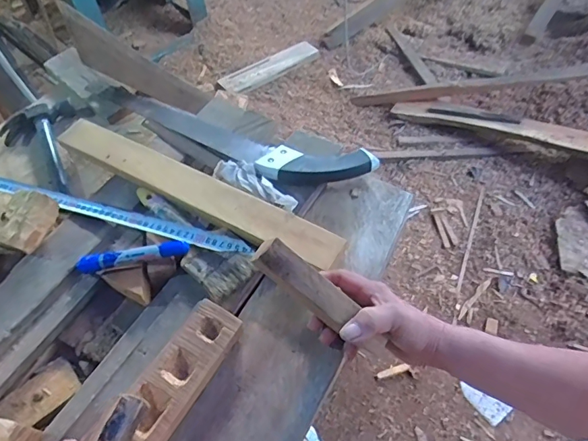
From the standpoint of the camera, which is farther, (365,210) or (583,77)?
(583,77)

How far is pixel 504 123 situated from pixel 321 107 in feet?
2.289

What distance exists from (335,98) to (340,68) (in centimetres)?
18.3

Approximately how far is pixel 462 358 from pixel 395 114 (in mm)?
1445

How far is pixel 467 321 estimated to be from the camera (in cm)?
126.2

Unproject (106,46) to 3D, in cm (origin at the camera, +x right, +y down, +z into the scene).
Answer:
(-30.5, -28.3, 74.3)

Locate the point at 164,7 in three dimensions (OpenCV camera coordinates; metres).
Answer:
(-0.691, -1.140, 2.443)

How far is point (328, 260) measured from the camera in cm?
51.4

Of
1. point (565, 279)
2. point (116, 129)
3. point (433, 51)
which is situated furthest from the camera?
point (433, 51)

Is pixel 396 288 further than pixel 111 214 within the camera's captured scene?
Yes

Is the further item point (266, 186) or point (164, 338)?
point (266, 186)

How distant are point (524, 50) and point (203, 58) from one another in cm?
145.9

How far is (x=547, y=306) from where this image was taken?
4.194 feet

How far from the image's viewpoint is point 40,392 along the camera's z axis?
0.495m

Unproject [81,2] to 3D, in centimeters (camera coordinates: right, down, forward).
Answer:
(-84.2, -86.4, 181.1)

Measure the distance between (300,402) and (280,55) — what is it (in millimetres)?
1805

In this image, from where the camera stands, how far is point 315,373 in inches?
18.57

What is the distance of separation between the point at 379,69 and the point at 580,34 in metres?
0.893

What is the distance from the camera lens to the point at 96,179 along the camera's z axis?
2.366 ft

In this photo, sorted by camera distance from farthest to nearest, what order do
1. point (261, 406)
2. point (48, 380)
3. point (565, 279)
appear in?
point (565, 279) > point (48, 380) > point (261, 406)

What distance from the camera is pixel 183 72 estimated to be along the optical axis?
6.707 ft

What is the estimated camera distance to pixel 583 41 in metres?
1.939

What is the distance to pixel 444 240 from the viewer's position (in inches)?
55.97
